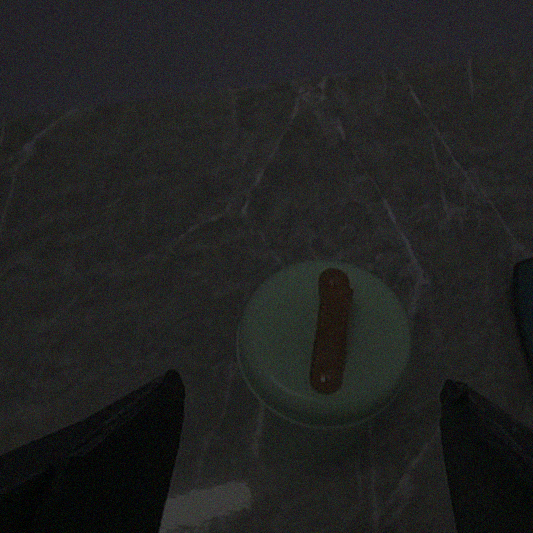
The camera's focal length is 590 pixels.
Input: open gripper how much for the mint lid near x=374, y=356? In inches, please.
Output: It's about 4.2 inches across.
